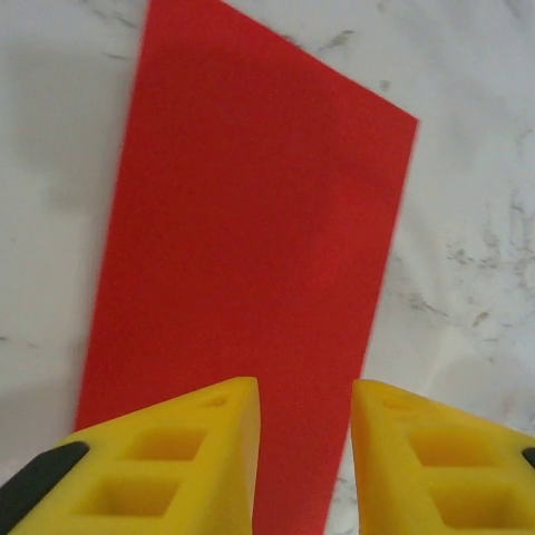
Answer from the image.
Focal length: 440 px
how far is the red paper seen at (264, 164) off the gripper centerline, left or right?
left 12 millimeters
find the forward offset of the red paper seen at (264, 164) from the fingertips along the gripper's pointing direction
about 45 millimeters
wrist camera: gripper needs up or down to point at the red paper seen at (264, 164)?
up
